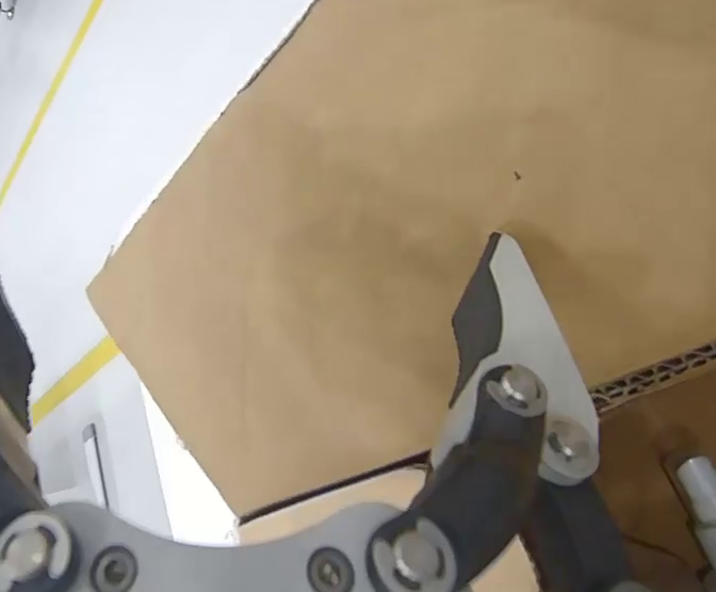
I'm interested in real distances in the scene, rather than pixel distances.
distance the spot at (487, 468) and the spot at (102, 467)
Answer: 212 cm
Now find how far the spot at (701, 438) is from the spot at (65, 137).
Answer: 253 cm
How far from the camera would you say the spot at (116, 63) is?
Answer: 181 cm
Farther one, the spot at (693, 49) or the spot at (701, 438)?
Answer: the spot at (701, 438)
